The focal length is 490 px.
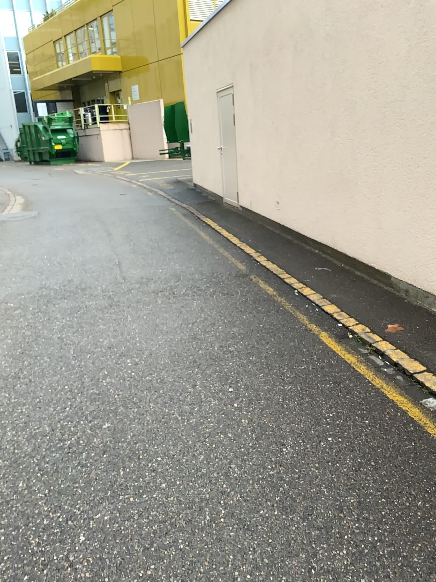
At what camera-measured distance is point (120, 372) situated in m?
3.30

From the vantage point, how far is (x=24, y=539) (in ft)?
6.56

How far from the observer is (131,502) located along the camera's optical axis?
215 centimetres

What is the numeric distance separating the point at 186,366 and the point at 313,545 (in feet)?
5.38

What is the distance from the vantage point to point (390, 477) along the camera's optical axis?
2270 millimetres

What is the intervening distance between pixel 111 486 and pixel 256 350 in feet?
5.31

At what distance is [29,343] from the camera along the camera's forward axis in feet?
12.5

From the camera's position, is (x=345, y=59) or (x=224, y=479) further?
(x=345, y=59)

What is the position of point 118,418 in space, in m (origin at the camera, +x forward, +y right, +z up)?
(2.79, -0.57, -0.77)

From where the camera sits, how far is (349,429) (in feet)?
8.64

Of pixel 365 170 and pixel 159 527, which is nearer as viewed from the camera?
pixel 159 527

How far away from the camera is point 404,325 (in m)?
3.79

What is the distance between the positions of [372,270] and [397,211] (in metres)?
0.81

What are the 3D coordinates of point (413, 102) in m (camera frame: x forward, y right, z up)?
(3.85, 1.55, 1.44)

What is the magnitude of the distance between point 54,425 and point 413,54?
3702mm

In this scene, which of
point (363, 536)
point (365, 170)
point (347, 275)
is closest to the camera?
point (363, 536)

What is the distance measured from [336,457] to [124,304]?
2660mm

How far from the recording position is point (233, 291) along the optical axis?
4.78 metres

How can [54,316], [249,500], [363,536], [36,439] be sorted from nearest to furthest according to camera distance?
[363,536]
[249,500]
[36,439]
[54,316]

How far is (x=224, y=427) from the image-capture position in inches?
106

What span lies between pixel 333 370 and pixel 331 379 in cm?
13

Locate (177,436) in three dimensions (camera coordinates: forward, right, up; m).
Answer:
(2.61, -0.21, -0.81)

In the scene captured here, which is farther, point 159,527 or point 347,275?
point 347,275
